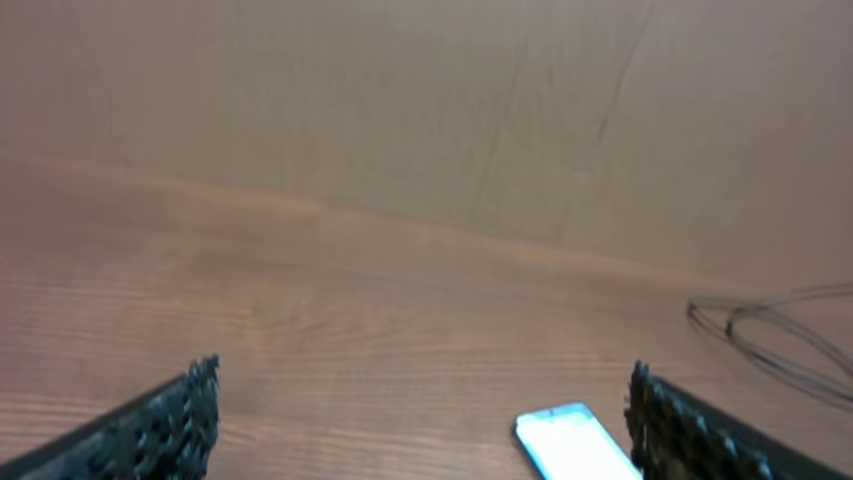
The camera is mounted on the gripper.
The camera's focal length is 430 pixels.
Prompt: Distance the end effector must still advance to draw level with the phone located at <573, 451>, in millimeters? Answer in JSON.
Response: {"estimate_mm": 151}

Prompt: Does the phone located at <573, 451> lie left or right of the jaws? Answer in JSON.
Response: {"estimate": "right"}

